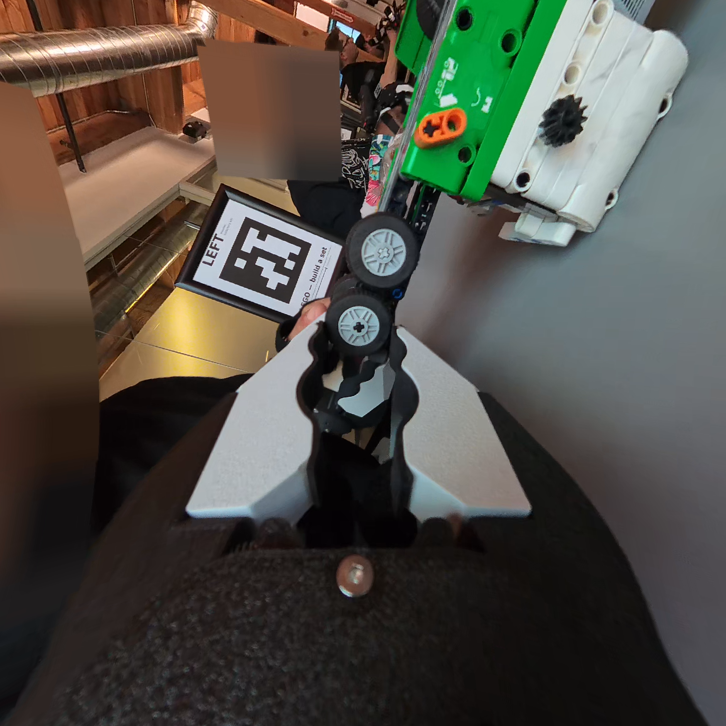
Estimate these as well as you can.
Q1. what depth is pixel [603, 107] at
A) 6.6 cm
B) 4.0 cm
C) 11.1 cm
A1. C

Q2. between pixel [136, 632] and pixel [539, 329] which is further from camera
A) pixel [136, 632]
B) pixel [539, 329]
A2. B

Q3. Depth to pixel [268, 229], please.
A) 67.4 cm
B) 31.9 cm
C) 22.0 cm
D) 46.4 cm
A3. A

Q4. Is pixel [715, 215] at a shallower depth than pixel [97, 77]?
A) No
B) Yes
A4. B

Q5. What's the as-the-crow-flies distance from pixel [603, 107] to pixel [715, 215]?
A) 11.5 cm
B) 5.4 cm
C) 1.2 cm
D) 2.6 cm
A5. B

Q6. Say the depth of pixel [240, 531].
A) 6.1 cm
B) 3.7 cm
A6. A

